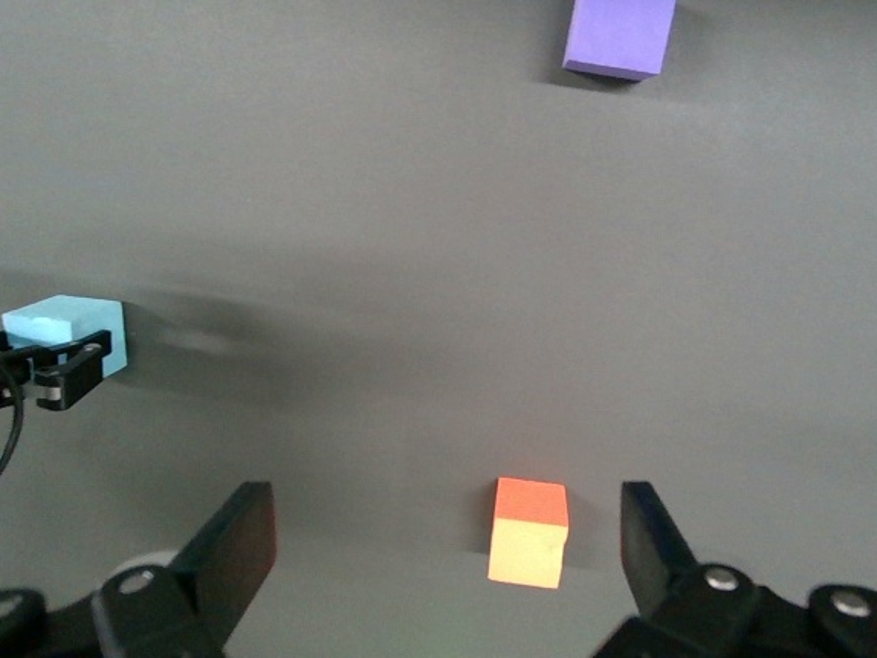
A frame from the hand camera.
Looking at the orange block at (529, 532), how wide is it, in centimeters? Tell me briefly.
To grasp the orange block at (529, 532), the gripper must open about 6 centimeters.
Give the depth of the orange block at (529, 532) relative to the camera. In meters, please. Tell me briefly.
In camera coordinates, the orange block at (529, 532) has a depth of 0.48 meters.
